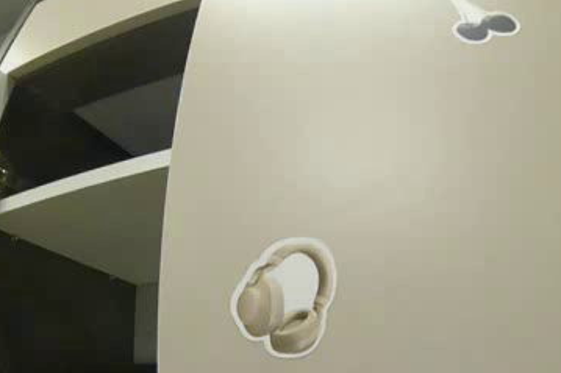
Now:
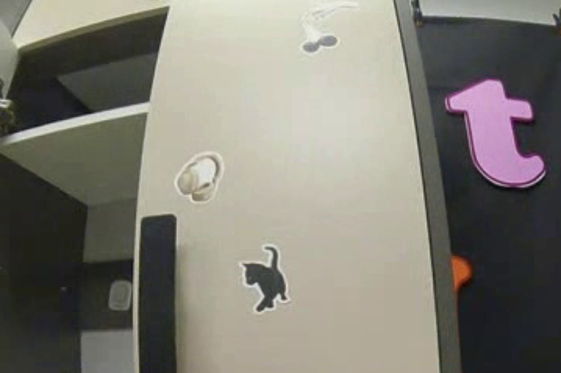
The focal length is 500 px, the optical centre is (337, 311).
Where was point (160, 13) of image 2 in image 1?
[202, 2]
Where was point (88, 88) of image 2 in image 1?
[120, 122]
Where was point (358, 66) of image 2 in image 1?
[558, 56]
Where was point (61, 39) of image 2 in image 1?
[69, 53]
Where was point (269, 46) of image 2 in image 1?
[393, 32]
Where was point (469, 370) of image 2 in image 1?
out of view
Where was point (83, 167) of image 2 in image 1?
[120, 235]
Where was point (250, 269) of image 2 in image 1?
out of view
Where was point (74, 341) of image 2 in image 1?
out of view
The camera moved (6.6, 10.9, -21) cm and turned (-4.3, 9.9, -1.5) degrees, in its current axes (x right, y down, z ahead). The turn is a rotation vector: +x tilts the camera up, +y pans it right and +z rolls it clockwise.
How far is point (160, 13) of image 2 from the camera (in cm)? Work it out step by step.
Match in image 1: (202, 2)
Lens distortion: too large to triangulate
Depth ≈ 48.2 cm
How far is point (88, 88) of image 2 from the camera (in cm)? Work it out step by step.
Match in image 1: (120, 122)
Lens distortion: too large to triangulate
Depth ≈ 63.0 cm
